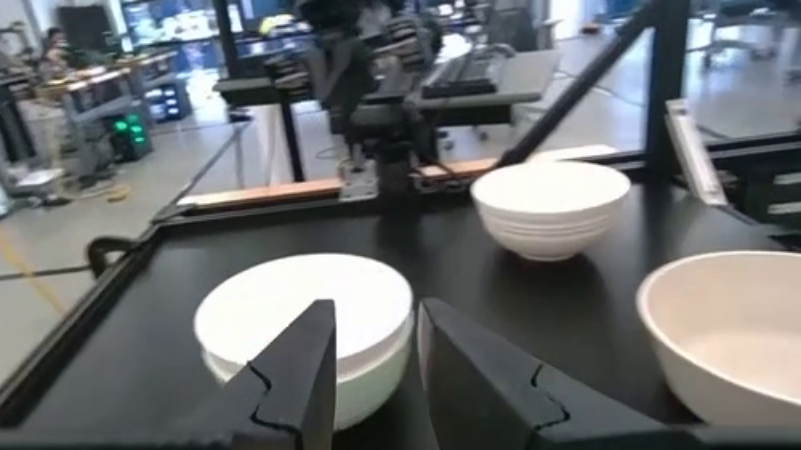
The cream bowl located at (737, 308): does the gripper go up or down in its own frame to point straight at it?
Shift down.

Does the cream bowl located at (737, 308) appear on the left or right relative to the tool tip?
Going by the photo, right.

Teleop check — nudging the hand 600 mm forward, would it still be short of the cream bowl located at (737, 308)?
no

